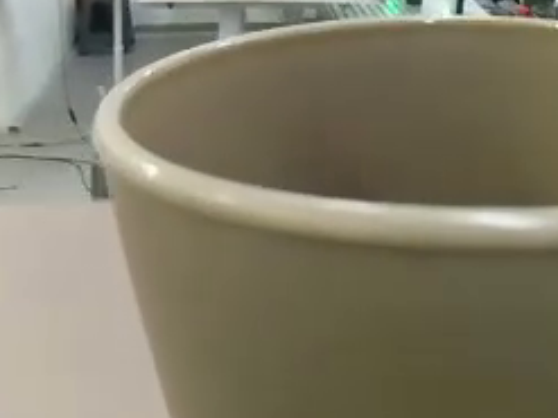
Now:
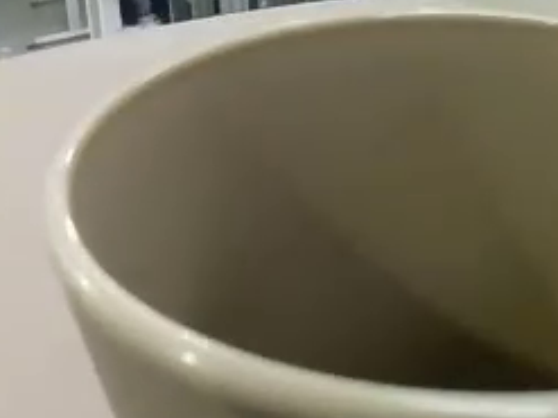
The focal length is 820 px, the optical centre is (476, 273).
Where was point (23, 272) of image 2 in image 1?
out of view
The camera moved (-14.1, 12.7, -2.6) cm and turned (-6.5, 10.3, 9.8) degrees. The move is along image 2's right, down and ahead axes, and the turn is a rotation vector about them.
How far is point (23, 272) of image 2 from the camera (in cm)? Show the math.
Same point in image 1: out of view, so can't triangulate
Depth by eye ≈ 32.4 cm
